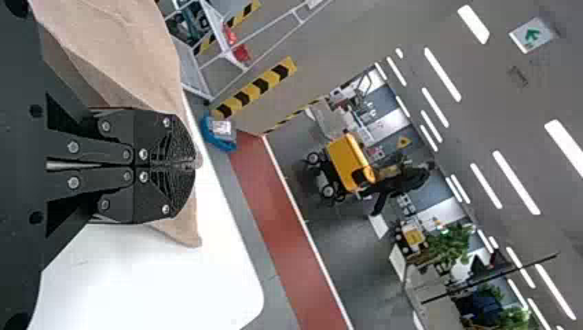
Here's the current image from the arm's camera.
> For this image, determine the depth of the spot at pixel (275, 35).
2.32 m
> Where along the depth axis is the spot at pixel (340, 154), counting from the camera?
4.13 m
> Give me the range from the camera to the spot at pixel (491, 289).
11.30 m
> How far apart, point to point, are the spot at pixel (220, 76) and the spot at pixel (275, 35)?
0.56 m
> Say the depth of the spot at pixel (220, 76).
2.45 m
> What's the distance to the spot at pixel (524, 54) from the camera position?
3.02 m
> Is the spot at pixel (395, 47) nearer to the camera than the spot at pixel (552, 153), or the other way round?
the spot at pixel (395, 47)
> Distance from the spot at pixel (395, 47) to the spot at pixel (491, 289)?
12.32 m
